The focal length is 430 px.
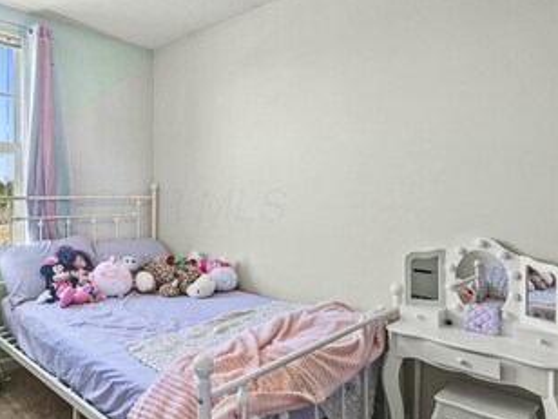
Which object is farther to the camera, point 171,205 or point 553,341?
point 171,205

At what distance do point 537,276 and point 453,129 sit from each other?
74cm

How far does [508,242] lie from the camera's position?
7.36 ft

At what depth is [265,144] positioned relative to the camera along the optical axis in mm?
2973

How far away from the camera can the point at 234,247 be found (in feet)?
10.3

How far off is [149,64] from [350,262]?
7.96 ft

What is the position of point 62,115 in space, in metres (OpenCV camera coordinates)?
(-1.60, -0.70, 2.83)

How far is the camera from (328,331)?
2039mm

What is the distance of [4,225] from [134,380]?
1858mm

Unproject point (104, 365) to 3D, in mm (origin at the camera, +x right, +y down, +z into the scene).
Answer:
(-725, 642, 1627)

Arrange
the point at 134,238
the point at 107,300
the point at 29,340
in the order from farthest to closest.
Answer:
1. the point at 134,238
2. the point at 107,300
3. the point at 29,340

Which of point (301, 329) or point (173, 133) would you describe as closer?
point (301, 329)

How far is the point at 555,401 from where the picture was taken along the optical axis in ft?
6.11

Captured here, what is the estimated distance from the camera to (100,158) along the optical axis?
3.21m

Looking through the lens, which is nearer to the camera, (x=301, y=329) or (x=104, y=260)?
(x=301, y=329)

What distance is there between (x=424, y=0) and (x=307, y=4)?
2.29 feet

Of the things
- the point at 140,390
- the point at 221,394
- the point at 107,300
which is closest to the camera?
the point at 221,394

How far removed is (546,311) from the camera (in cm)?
210

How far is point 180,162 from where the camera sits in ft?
11.4

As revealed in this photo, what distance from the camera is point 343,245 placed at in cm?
267

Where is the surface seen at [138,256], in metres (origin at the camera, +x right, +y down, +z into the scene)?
(-1.10, 0.37, 3.11)

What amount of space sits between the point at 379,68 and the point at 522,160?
2.68 ft

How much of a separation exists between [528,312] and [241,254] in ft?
5.33
